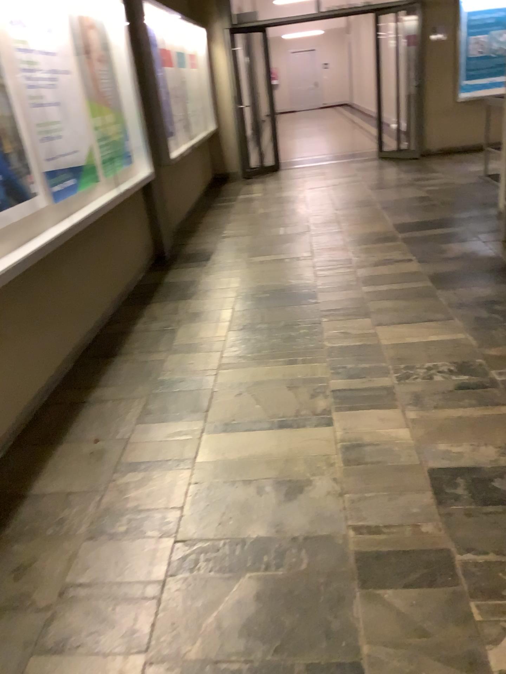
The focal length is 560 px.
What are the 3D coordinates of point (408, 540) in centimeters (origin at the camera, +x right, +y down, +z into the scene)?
(50, 67, 178)

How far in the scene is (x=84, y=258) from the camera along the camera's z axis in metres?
3.44

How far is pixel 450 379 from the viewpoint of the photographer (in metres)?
2.65

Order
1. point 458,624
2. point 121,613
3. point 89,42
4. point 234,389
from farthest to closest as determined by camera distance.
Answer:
1. point 89,42
2. point 234,389
3. point 121,613
4. point 458,624

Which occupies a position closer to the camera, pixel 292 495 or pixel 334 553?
pixel 334 553

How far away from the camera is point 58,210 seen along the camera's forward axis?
307cm

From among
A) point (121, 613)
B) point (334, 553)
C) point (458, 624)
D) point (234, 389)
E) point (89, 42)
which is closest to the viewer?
point (458, 624)

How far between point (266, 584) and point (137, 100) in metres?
4.19

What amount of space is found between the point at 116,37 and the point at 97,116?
945mm

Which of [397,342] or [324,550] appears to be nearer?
[324,550]

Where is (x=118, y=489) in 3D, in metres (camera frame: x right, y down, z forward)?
(-0.52, 0.63, 2.18)

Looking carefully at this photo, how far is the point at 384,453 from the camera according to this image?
2.20 metres

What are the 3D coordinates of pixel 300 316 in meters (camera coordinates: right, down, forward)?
(0.31, -0.09, 3.58)

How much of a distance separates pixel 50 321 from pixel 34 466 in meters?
0.87

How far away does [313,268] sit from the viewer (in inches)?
173

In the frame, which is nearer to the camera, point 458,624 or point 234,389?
point 458,624

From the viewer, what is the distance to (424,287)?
12.4ft

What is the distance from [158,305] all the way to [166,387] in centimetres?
127

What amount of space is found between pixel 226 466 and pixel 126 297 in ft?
7.54

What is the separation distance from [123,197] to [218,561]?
2964 mm

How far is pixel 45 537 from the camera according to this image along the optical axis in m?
1.98

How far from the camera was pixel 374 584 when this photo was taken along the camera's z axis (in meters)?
1.64

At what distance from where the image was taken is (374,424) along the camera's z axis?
2.40m
